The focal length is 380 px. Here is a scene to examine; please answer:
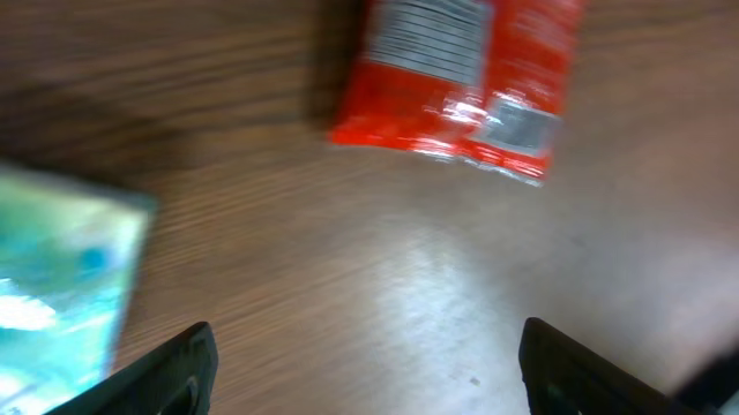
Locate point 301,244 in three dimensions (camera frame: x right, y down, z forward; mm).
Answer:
(-29, 15, 159)

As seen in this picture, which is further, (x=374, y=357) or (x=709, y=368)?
(x=709, y=368)

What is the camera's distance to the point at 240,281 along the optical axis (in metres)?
0.151

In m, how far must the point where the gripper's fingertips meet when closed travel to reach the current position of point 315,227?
0.074

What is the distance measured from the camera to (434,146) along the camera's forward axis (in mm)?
156

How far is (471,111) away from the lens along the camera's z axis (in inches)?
5.85

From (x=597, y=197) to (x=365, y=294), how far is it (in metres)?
0.169

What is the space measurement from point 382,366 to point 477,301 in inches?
2.52

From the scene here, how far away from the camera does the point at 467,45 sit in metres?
0.141

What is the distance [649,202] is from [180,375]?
0.310 metres

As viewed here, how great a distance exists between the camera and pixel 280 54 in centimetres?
14.2

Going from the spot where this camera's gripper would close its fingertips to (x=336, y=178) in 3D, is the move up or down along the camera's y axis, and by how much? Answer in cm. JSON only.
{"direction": "up", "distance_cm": 4.7}

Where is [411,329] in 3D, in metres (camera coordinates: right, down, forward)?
(0.021, 0.062, 0.193)

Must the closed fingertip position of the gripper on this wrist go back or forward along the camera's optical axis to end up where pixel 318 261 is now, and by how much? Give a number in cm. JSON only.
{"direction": "forward", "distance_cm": 6.8}

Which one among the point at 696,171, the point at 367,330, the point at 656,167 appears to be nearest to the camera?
the point at 367,330

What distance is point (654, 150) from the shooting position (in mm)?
259

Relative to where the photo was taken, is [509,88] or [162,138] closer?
[162,138]

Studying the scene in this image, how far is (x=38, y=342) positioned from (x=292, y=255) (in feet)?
0.272

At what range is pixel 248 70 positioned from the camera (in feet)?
0.452

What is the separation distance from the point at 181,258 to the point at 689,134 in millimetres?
344

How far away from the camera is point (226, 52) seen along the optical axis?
13.4cm

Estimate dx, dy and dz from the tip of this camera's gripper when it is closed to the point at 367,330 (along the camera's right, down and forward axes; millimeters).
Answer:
(0, 25, 86)

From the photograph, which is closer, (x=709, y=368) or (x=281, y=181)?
(x=281, y=181)

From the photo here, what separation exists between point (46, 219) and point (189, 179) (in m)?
0.044

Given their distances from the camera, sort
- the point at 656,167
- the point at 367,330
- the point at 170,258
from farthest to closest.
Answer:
the point at 656,167
the point at 367,330
the point at 170,258

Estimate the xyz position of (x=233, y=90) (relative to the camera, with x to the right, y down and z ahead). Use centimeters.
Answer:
(-5.0, -4.3, 13.7)

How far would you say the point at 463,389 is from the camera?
219 mm
